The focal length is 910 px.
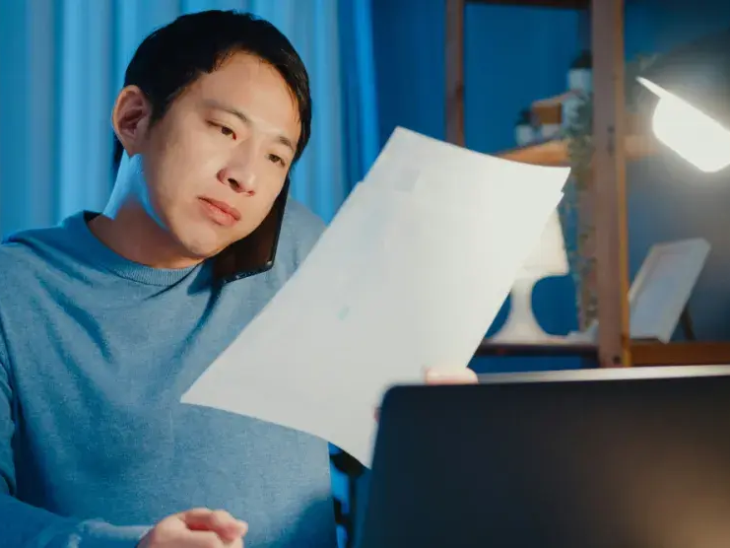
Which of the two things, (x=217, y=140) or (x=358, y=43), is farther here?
(x=358, y=43)

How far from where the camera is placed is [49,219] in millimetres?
2366

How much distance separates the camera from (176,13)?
2.48 metres

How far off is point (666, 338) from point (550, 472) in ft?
4.53

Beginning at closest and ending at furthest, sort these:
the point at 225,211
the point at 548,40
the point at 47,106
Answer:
the point at 225,211
the point at 47,106
the point at 548,40

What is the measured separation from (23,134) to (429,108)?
1.20m

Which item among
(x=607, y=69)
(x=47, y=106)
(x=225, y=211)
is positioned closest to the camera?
(x=225, y=211)

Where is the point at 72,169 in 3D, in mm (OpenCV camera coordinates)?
(-767, -275, 2378)

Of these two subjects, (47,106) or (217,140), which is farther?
(47,106)

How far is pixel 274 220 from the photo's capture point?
101cm

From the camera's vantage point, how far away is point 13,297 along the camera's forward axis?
938mm

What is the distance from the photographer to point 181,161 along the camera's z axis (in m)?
0.89

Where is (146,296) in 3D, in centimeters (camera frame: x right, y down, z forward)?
(-24, 2, 100)

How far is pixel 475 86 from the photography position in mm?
2789

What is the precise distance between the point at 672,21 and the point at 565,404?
1924mm

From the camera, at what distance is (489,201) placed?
69cm

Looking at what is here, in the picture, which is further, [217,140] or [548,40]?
[548,40]

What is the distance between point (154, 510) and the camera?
960mm

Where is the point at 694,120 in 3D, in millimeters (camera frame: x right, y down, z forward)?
(382, -178, 1061)

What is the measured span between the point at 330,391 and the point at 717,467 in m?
0.27

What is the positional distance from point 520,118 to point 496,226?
1648 millimetres

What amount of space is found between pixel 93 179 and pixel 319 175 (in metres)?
0.66

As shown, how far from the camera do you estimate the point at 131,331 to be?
992 mm
